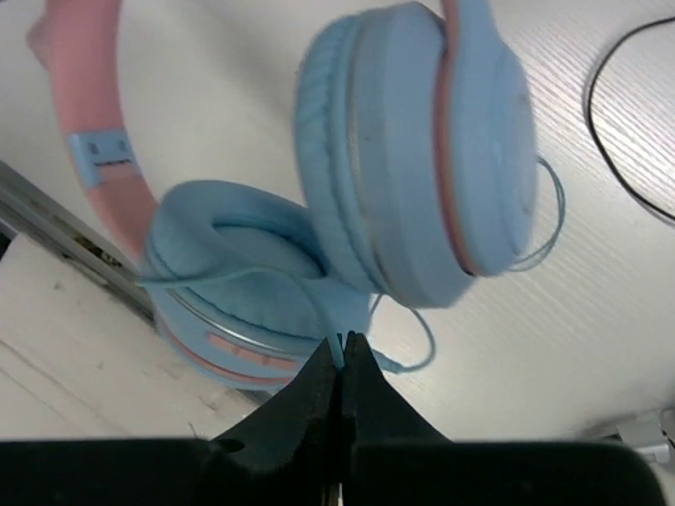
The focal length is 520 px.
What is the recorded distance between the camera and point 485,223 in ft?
0.44

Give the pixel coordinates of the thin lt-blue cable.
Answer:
(562, 212)

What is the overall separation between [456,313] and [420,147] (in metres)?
0.26

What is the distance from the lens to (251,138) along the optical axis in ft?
1.23

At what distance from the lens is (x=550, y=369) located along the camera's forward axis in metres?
0.36

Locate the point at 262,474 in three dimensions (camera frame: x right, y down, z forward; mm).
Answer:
(-6, 18, 42)

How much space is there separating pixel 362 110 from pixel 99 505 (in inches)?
4.38

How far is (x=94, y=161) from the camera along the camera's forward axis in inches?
8.49

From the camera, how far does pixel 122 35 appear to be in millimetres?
377

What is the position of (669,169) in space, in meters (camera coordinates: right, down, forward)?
(0.219, -0.055, 0.333)

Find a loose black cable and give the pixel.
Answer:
(662, 212)

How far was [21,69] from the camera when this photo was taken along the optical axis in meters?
0.39

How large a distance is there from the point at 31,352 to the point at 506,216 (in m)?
0.42

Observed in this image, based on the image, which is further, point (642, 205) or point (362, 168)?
point (642, 205)

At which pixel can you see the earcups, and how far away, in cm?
[402,140], 12.7 cm

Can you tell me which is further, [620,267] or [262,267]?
[620,267]

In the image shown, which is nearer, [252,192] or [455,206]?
[455,206]

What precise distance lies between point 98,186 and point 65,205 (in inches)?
8.61

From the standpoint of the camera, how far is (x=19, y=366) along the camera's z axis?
16.97 inches

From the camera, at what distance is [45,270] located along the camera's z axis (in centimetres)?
41.3
